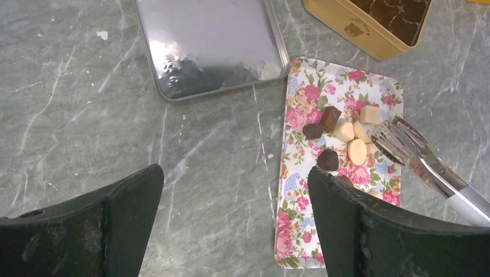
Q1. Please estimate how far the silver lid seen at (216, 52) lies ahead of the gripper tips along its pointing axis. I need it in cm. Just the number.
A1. 22.3

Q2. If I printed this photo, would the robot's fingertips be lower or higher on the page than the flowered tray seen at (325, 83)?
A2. lower

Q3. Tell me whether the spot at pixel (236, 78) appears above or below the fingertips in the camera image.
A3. above

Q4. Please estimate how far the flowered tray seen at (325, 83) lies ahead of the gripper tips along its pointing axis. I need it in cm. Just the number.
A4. 22.9

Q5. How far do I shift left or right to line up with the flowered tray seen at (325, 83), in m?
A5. 0.129 right

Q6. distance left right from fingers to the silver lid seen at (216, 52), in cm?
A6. 3.3 left

